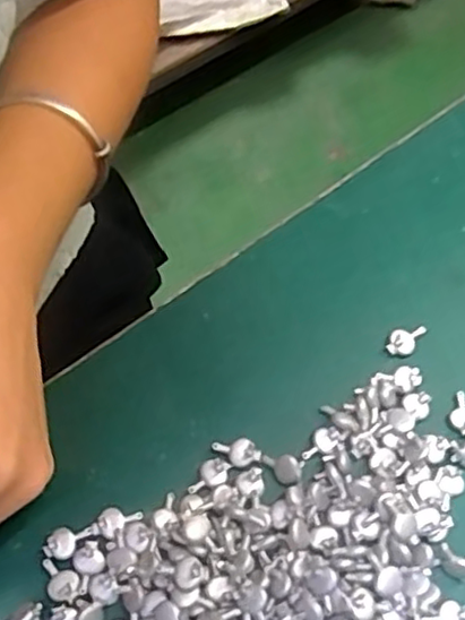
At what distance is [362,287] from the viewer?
1.026 feet

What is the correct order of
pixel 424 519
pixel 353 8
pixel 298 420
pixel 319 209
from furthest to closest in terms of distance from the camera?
1. pixel 353 8
2. pixel 319 209
3. pixel 298 420
4. pixel 424 519

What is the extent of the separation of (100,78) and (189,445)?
165mm

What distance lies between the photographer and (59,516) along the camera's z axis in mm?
258

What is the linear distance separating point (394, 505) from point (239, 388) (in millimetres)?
73

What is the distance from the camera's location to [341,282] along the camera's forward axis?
31.5 centimetres

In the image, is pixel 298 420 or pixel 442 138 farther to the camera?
pixel 442 138

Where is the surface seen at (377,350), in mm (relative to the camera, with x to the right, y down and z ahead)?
(59, 17, 298)

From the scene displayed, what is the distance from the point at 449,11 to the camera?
4.788 ft

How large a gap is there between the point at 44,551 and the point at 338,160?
42.04 inches

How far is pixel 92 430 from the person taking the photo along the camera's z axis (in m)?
0.278

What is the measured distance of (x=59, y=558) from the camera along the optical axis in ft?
0.817

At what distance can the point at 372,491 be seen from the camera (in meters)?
0.259

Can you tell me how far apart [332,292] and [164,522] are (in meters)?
0.121

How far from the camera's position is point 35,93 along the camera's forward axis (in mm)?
298

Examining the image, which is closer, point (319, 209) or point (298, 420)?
point (298, 420)

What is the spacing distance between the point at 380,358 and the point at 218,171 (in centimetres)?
100.5

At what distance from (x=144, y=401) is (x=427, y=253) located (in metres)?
0.138

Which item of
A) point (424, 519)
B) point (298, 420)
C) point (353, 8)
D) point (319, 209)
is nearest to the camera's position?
point (424, 519)

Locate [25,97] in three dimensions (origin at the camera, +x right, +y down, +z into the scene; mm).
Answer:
(-84, -86, 296)

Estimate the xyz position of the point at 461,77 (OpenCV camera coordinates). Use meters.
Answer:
(0.398, -0.404, 1.311)

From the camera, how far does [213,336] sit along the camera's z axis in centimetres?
29.6
